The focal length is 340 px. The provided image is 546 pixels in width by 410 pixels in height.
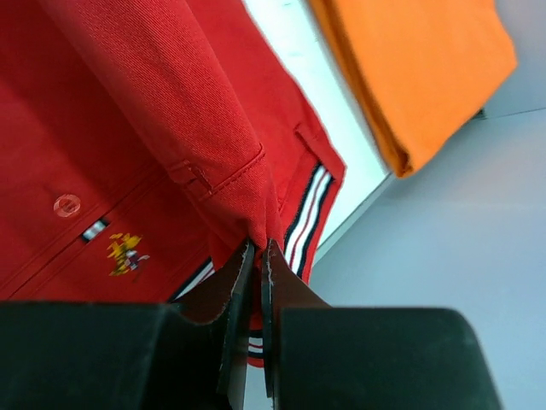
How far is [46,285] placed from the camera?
0.202m

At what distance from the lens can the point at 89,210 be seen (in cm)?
21.3

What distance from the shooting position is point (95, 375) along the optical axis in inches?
1.16

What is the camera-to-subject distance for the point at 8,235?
0.630 ft

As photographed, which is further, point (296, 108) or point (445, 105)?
point (445, 105)

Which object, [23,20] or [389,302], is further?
[389,302]

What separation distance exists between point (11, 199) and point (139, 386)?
0.683 feet

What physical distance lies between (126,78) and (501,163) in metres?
0.410

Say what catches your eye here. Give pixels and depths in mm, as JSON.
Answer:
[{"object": "small embroidered badge", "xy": [126, 253], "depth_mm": 225}]

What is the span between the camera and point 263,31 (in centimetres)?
29.1

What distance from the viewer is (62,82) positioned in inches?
7.86

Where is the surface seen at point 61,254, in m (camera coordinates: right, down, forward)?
(-0.132, 0.027, 0.206)

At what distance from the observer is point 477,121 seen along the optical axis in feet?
1.694

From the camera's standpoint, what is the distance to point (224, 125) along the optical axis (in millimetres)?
145

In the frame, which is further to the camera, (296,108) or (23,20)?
(296,108)

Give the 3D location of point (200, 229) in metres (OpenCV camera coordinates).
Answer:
(-0.055, 0.015, 0.253)

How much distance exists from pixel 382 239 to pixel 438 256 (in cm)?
6.8
